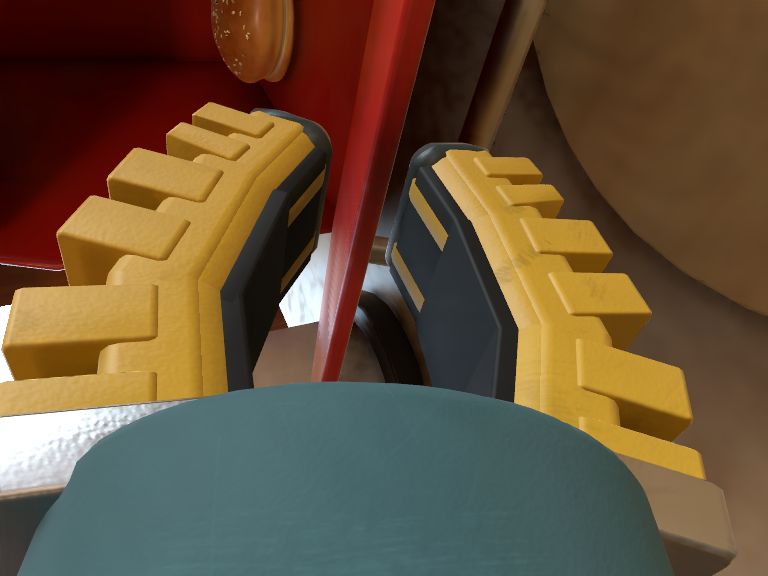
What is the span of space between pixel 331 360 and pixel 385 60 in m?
0.094

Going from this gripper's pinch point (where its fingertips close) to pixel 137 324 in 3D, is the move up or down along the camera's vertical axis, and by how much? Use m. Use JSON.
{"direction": "down", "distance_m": 0.018}

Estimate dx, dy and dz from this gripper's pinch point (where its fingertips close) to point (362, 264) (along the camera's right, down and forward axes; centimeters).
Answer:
(-0.1, 0.7, 3.8)

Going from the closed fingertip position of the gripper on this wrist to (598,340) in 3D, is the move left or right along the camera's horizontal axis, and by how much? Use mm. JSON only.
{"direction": "right", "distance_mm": 36}

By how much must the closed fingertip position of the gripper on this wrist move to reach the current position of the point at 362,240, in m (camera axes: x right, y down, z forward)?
(-0.001, 0.001, 0.032)

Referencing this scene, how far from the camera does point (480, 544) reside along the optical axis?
0.039m

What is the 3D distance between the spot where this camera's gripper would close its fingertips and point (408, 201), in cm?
1.1

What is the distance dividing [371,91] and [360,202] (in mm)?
51

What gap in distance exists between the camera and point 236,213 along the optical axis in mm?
87

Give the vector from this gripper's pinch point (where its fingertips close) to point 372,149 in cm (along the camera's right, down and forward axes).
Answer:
(0.2, -1.8, 1.4)

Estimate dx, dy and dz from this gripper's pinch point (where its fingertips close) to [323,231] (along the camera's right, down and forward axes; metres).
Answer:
(-0.040, -0.029, 0.310)

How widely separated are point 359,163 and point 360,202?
37 mm

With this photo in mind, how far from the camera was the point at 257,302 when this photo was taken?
0.090 m

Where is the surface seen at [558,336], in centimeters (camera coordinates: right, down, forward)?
(2.5, 0.7, 8.1)

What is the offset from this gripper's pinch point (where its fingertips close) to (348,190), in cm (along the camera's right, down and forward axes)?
(-0.9, -2.5, 11.1)

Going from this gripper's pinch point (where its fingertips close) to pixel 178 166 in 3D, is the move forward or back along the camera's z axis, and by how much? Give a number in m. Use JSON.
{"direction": "back", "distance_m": 0.028}

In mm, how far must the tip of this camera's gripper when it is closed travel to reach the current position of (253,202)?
32

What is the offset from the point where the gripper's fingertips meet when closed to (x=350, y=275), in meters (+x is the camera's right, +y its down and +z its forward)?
(-0.005, 0.010, 0.041)

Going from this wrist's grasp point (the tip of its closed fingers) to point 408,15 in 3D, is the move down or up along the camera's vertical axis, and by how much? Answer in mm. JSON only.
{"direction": "up", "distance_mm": 39}

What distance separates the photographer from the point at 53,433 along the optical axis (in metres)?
0.055
